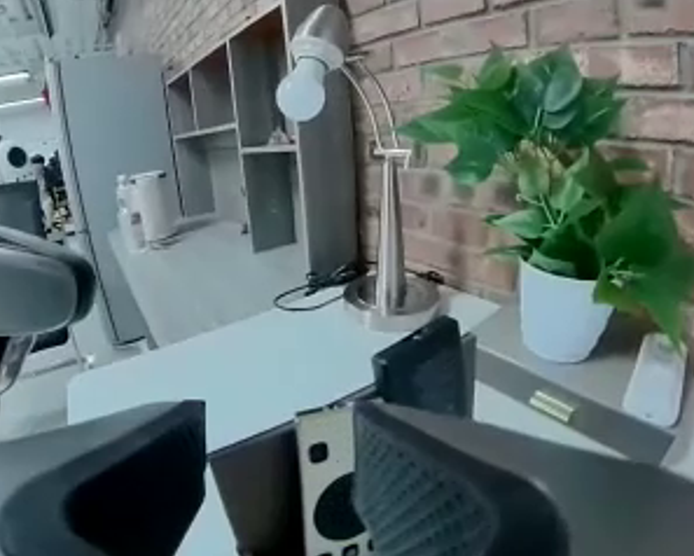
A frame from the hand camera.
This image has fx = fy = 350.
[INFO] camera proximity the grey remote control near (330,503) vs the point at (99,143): grey remote control near (330,503)
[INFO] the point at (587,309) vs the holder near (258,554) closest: holder near (258,554)
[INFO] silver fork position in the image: Silver fork not found
